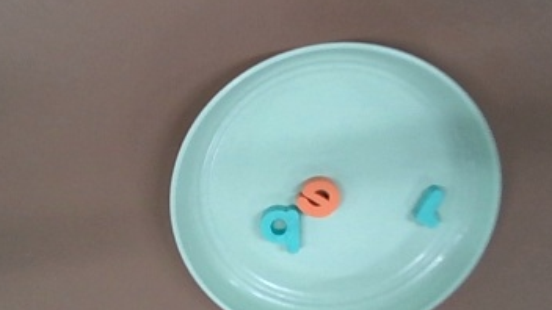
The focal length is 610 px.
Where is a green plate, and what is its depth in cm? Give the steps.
Position in the image: (342, 118)
Edge pixels: (171, 192), (501, 192)
Size in pixels = 501 - 171 = 330 px
Physical size ≈ 19.8 cm
Distance = focal length * physical size / size in pixels = 610 * 19.8 / 330 = 36.6 cm
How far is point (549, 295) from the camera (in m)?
0.426
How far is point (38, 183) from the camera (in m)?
0.370
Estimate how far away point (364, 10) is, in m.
0.348
